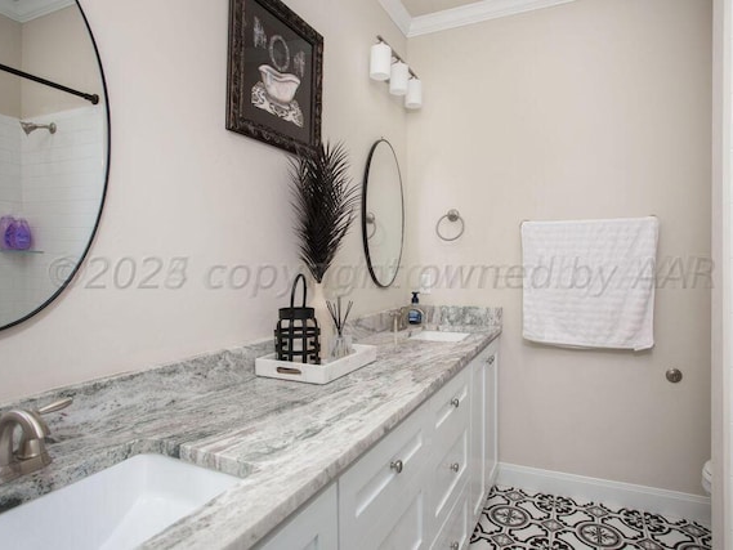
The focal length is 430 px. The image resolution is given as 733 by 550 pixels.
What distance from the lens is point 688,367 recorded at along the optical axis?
2.00m

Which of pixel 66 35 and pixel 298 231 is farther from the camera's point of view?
pixel 298 231

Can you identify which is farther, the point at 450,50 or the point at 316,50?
the point at 450,50

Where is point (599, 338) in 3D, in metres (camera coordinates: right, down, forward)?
(1.17, 0.32, 2.12)

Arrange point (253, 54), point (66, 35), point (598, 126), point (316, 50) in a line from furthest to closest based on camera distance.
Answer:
point (598, 126) > point (316, 50) > point (253, 54) > point (66, 35)

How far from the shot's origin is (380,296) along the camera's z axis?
227cm

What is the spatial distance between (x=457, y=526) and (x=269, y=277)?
1145 mm

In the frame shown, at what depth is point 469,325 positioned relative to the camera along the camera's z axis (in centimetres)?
244

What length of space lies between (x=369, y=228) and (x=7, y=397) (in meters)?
1.55

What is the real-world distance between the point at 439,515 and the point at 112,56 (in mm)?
1540

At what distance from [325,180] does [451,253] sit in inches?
47.2

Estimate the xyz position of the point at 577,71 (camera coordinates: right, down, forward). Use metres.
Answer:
(1.10, -1.06, 2.21)

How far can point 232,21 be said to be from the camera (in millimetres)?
1287

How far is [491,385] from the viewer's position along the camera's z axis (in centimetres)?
220

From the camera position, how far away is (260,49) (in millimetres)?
1398

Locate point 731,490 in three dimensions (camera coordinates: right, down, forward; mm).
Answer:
(1121, 661, 1288)

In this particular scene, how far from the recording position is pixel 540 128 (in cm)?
228

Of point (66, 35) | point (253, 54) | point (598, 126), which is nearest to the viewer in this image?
point (66, 35)

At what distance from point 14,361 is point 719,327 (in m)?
1.92

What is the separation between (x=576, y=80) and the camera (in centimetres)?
221

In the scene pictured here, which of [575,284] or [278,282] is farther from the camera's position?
[575,284]

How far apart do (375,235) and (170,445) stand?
1523 millimetres

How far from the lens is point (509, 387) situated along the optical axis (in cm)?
236
